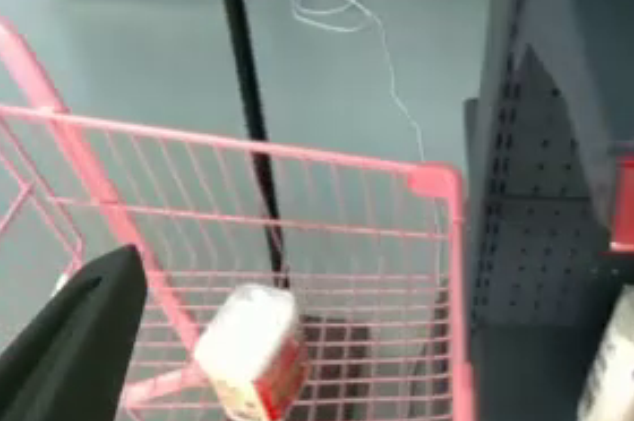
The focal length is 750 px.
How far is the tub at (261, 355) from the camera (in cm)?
62.2
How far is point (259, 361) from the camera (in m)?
0.57
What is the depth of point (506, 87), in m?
0.61
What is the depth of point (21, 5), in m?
2.25
